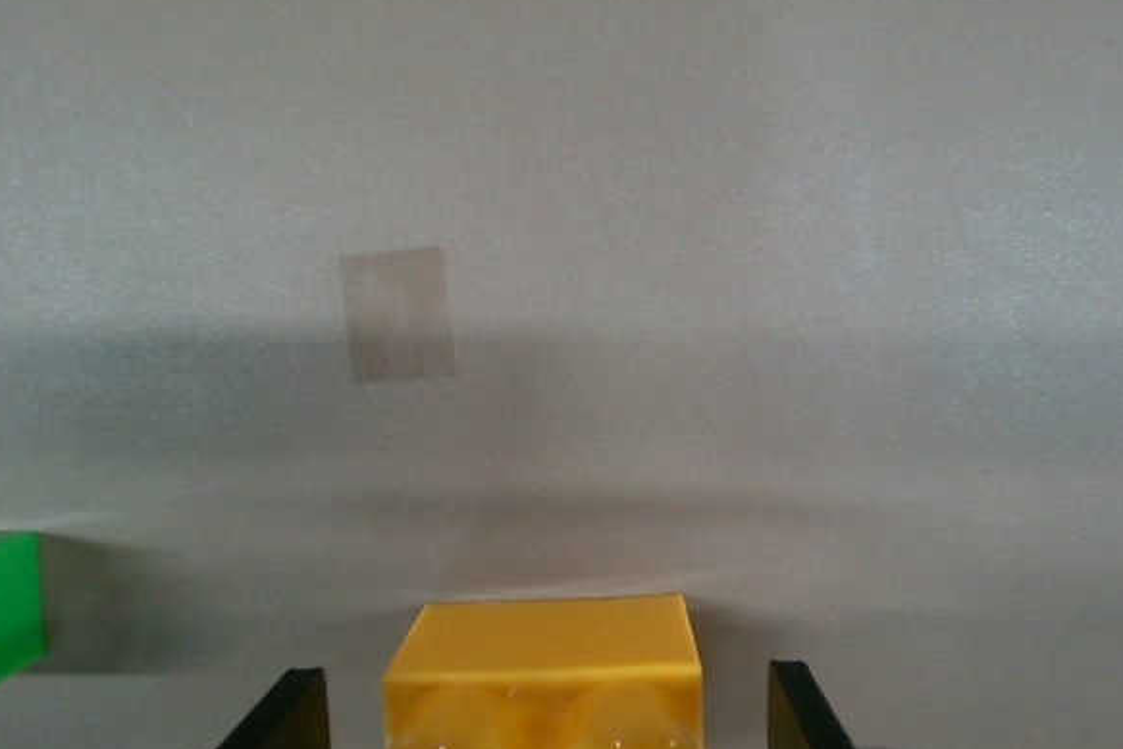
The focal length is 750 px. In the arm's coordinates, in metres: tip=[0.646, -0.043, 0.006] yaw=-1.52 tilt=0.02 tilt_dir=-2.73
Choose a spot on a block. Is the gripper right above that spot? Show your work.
Block: at (526, 707)
Going straight down, the gripper lands at: (552, 679)
Gap right in the picture ≈ -0.004 m
Gap up in the picture ≈ 0.004 m
Picture right, in the arm's axes = (cos(yaw), sin(yaw)) = (cos(-1.52), sin(-1.52)) = (0.051, -0.999)
Picture up, in the arm's axes = (-sin(yaw), cos(yaw)) = (0.999, 0.051)
Move = gap right * picture right + gap up * picture up = -0.004 * (0.051, -0.999) + 0.004 * (0.999, 0.051) = (0.004, 0.004) m
New position = tip + move = (0.646, -0.043) + (0.004, 0.004) = (0.650, -0.039) m
Distance to move = sqrt(0.004^2 + 0.004^2) = 0.006 m
Lined up (within 0.02 m)? 0.006 < 0.02, so yes
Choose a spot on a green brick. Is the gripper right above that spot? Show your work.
Green brick: at (8, 557)
Going straight down, the gripper lands at: (552, 679)
Gap right in the picture ≈ -0.122 m
Gap up in the picture ≈ 0.029 m
Picture right, in the arm's axes = (cos(yaw), sin(yaw)) = (cos(-1.52), sin(-1.52)) = (0.051, -0.999)
Picture up, in the arm's axes = (-sin(yaw), cos(yaw)) = (0.999, 0.051)
Move = gap right * picture right + gap up * picture up = -0.122 * (0.051, -0.999) + 0.029 * (0.999, 0.051) = (0.023, 0.123) m
New position = tip + move = (0.646, -0.043) + (0.023, 0.123) = (0.669, 0.080) m
Distance to move = sqrt(0.023^2 + 0.123^2) = 0.125 m
Lined up (within 0.02 m)? 0.125 >= 0.02, so no
